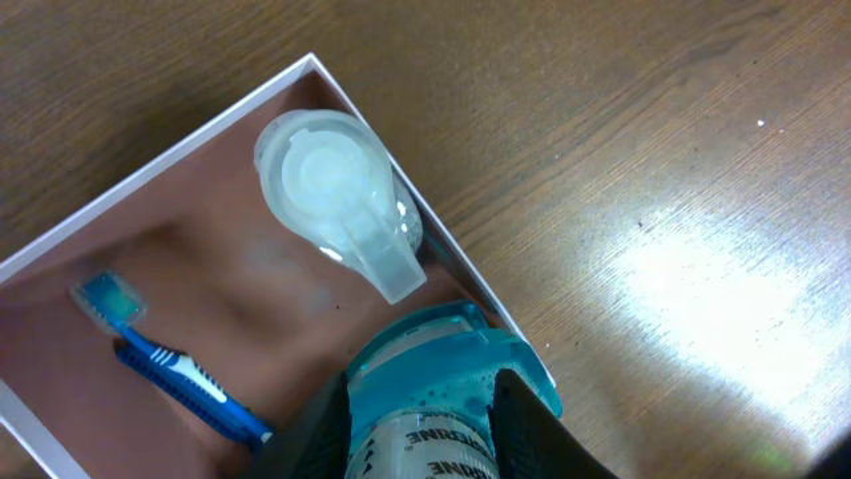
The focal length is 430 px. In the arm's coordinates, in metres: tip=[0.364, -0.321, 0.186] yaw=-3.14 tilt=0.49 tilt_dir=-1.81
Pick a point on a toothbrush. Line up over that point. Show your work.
Toothbrush: at (104, 297)
Where the gripper would land: (422, 392)
Offset right in the picture ≈ -0.166 m
Offset up in the picture ≈ 0.001 m
Picture right, in the arm's axes = (cos(yaw), sin(yaw)) = (cos(-3.14), sin(-3.14)) = (-1.000, -0.002)
Picture up, in the arm's axes = (-sin(yaw), cos(yaw)) = (0.002, -1.000)
Move = offset right × picture right + offset up × picture up = -0.166 × (-1.000, -0.002) + 0.001 × (0.002, -1.000) = (0.166, -0.001) m
Target = tip + move = (0.364, -0.321) + (0.166, -0.001) = (0.530, -0.322) m
Length of the move = √(0.166² + (-0.001)²) = 0.166 m
Lined up already (within 0.02 m)? 0.166 ≥ 0.02, so no
